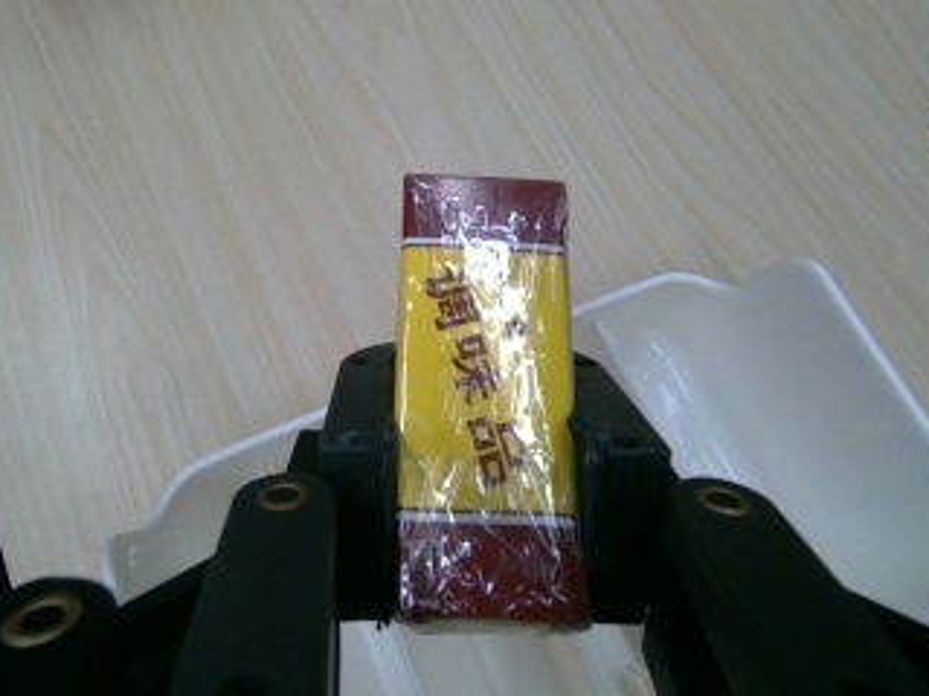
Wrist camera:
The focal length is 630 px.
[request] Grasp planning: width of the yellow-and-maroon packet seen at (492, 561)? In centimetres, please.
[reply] 2.3 centimetres
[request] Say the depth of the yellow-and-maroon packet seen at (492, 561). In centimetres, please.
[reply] 7.7 centimetres
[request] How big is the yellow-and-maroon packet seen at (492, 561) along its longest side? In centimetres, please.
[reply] 6.1 centimetres
